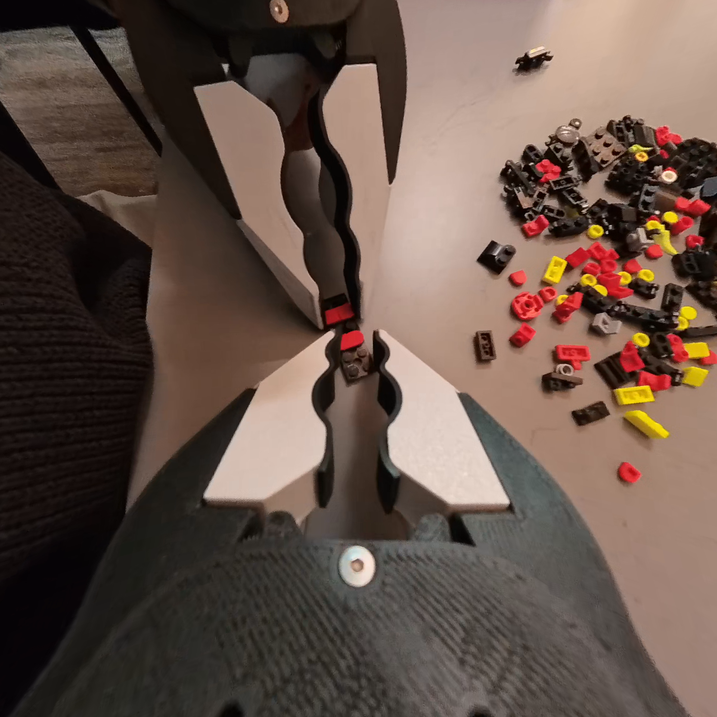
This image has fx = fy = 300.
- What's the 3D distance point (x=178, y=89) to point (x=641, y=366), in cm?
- Around 23.1 cm.
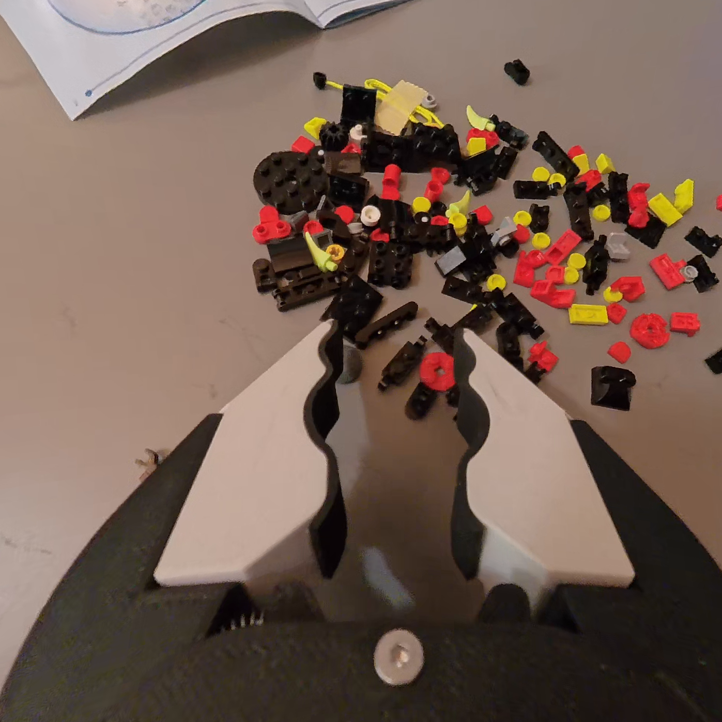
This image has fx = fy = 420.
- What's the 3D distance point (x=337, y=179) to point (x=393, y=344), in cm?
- Around 7.6 cm.
